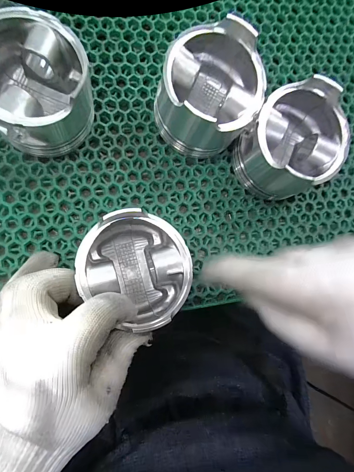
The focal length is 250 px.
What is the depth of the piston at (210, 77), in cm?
20.4
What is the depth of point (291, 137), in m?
0.185
